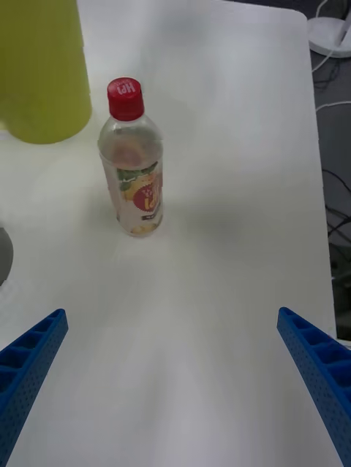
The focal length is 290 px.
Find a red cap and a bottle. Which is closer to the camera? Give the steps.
Red cap: pixel (124, 99), depth ~ 24.0 cm
Bottle: pixel (131, 151), depth ~ 27.5 cm
Compare the depths: 24.0 < 27.5
Closer to the camera: red cap
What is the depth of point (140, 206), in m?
0.347
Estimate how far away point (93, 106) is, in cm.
54.6
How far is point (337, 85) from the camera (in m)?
1.989
